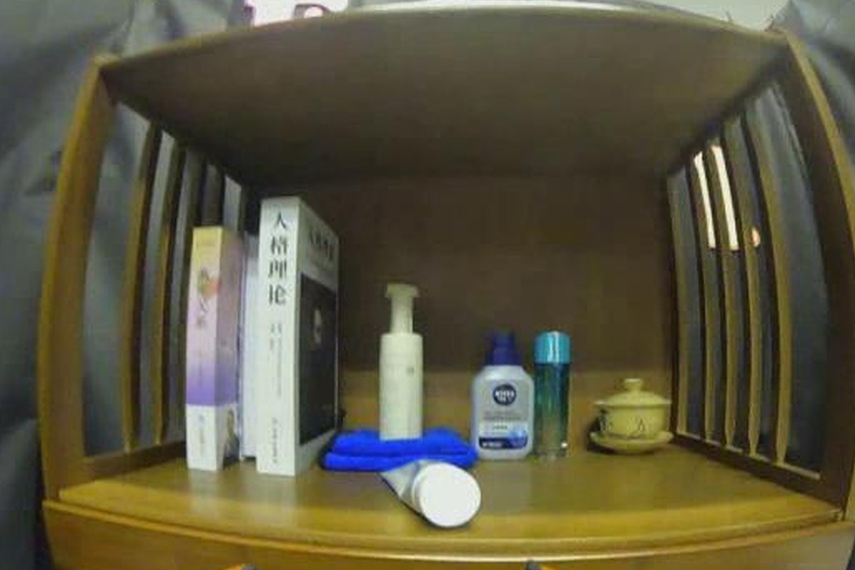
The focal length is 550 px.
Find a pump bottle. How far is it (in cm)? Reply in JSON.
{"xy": [401, 363], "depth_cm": 52.7}
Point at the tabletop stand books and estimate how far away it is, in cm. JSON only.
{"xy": [280, 338], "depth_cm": 43.4}
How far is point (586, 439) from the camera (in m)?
0.591
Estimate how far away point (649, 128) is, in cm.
45.2
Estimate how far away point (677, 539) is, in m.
0.264
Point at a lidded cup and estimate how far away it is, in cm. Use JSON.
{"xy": [632, 416], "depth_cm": 50.1}
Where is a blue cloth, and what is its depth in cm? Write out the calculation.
Location: (396, 449)
Endpoints: (326, 451), (476, 451)
Span in pixels = 476 − 326 = 150 px
Actual span ≈ 13.2 cm
Distance from the camera = focal length × actual span ÷ span in pixels = 550 × 13.2 ÷ 150 = 48.4 cm
